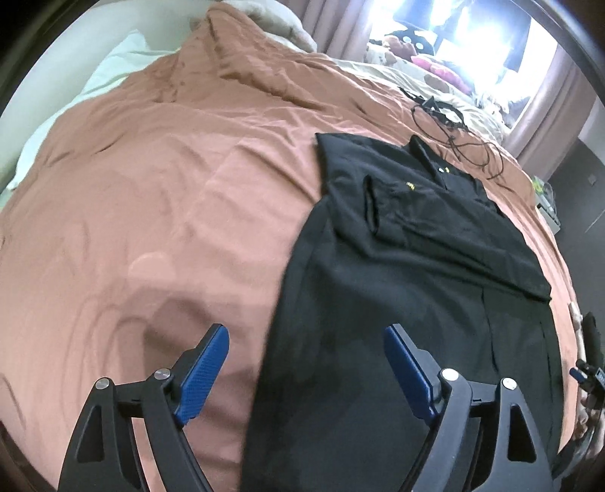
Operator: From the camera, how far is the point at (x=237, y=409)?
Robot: Approximately 14.1 cm
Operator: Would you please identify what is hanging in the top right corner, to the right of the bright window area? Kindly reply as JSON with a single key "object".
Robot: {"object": "curtain"}
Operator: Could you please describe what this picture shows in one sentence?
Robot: An open gripper with blue pads is over a bed with a brownish-pink cover, on which a dark garment is laid out, with a dark cable, plush toys and a bright curtained window beyond it.
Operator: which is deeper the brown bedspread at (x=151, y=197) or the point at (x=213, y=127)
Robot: The point at (x=213, y=127)
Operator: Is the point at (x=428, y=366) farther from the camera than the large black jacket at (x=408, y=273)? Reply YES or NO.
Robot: NO
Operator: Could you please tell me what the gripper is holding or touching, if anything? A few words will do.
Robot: Nothing; the gripper is open
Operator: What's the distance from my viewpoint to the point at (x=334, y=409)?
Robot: Approximately 14.6 cm
